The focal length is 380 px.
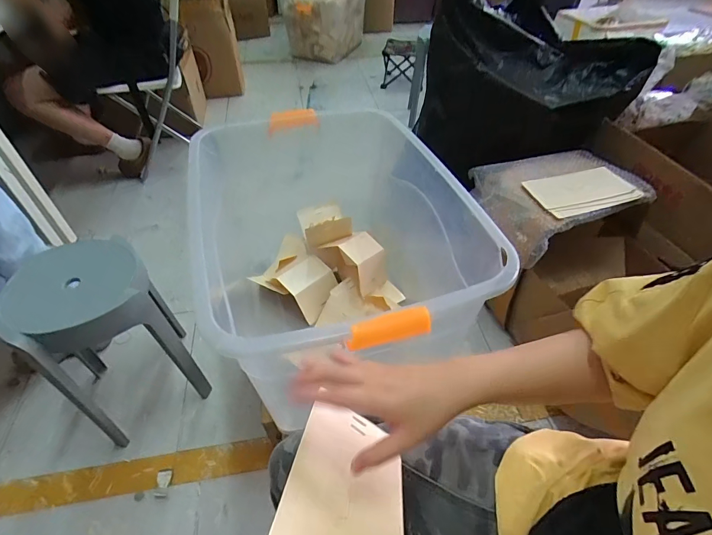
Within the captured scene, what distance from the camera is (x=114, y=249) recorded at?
82.1cm

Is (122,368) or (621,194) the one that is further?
(122,368)

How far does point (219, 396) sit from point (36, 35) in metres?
1.558

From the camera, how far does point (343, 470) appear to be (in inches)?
14.56

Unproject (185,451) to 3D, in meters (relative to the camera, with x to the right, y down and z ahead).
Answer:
(-0.424, 0.456, 0.942)

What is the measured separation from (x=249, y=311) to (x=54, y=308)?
0.396m

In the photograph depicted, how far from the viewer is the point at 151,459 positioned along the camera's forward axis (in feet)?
3.049

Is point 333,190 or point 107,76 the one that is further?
point 107,76

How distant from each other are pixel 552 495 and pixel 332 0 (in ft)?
8.637

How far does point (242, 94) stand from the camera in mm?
2253

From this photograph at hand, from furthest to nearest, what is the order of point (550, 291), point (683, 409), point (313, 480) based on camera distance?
point (550, 291) > point (313, 480) > point (683, 409)

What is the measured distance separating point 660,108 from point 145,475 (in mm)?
2029

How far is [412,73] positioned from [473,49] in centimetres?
134.5

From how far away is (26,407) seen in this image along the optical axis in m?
1.026

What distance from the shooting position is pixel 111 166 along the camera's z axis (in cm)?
177.1

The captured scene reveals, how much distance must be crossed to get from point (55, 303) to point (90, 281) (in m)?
0.071

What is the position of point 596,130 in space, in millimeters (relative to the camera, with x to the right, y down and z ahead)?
(769, -438, 1213)

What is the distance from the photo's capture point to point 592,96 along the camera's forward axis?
1.161 meters

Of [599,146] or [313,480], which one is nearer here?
[313,480]

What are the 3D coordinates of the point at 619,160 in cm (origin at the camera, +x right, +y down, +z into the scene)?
(75.0, -30.4, 107.9)

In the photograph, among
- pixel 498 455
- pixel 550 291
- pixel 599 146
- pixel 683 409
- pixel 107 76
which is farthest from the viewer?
pixel 107 76

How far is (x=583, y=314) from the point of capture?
16.10 inches

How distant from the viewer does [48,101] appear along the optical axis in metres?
1.365
